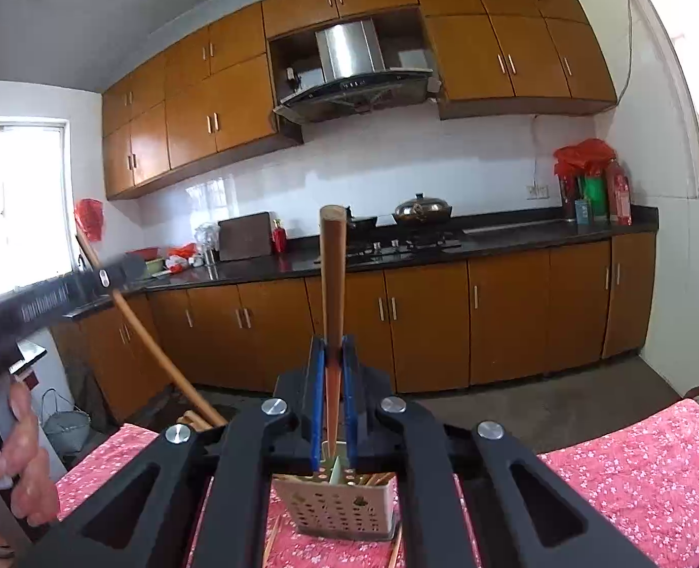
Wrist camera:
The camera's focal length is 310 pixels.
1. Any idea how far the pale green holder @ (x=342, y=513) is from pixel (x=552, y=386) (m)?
1.53 m
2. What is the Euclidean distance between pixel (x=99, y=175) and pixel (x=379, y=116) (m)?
2.22 m
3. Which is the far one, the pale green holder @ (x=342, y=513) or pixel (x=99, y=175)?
pixel (x=99, y=175)
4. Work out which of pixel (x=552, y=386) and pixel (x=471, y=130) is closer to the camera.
pixel (x=552, y=386)
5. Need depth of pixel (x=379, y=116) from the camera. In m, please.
1.74 m
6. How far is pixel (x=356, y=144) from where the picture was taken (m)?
1.81 m
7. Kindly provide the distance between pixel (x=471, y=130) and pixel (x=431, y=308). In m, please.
1.13 m
